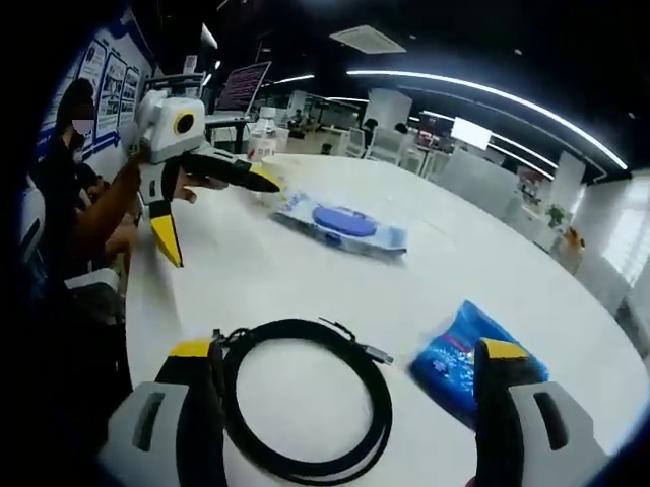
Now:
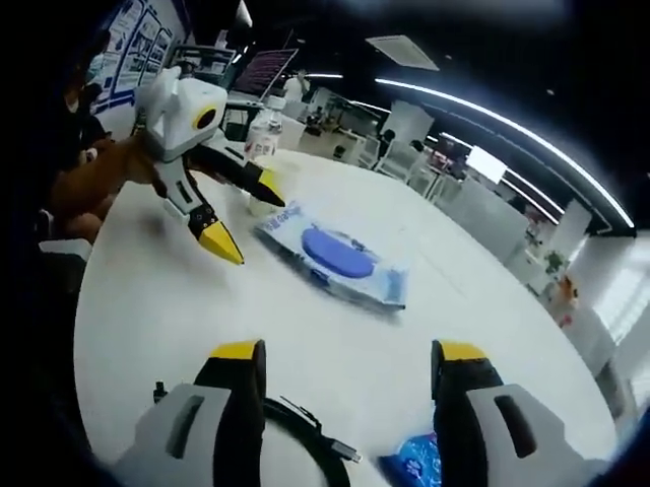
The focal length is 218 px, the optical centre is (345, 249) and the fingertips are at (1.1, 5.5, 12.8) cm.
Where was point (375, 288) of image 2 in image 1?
[380, 241]
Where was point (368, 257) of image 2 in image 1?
[370, 222]
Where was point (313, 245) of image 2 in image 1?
[322, 217]
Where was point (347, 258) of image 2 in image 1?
[353, 224]
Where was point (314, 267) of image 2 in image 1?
[327, 231]
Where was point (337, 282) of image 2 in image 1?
[348, 238]
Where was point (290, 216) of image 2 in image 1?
[299, 200]
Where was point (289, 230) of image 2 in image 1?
[301, 210]
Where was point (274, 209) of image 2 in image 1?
[282, 197]
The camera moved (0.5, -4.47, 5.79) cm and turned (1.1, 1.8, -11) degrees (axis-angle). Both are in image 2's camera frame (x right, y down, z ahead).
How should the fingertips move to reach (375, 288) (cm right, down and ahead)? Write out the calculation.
Match in image 1: (380, 241)
Lens distortion: small
Without the rotation = (380, 241) rotated by (-1.1, -1.8, 11) degrees = (374, 251)
Shift in y = 251 - 288 = -37 px
Pixels from centre = 251 - 249 = 2 px
Depth = (focal length * move down - pixels from centre * move ahead) / shift = (218 * (-4.47) - 2 * 5.79) / (-37) = (-974.46 - 11.58) / (-37) = -986.04 / (-37) = 26.6 cm
Right of the camera: about 3.8 cm
Down from the camera: about 4.9 cm
From the fingertips = (right, down, depth) - fingertips = (3.8, 4.9, 26.6) - (1.1, 5.5, 12.8) = (2.7, -0.6, 13.8) cm
Between the fingers? no
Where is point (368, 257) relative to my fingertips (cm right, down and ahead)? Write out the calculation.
Match in image 1: (370, 222)
Lens distortion: small
Without the rotation = (370, 222) rotated by (-1.1, -1.8, 11) degrees = (367, 231)
Shift in y = 231 - 257 = -26 px
Pixels from centre = 231 - 249 = -18 px
Depth = (focal length * move down - pixels from centre * move ahead) / shift = (218 * (-4.47) - (-18) * 5.79) / (-26) = (-974.46 - (-104.22)) / (-26) = -870.24 / (-26) = 33.5 cm
Right of the camera = (x - centre x) * depth / focal length = (368 - 345) * 33.5 / 218 = 3.5 cm
Down from the camera = (y - centre y) * depth / focal length = (257 - 249) * 33.5 / 218 = 1.2 cm
From the fingertips = (right, down, depth) - fingertips = (3.5, 1.2, 33.5) - (1.1, 5.5, 12.8) = (2.4, -4.3, 20.7) cm
Between the fingers? no
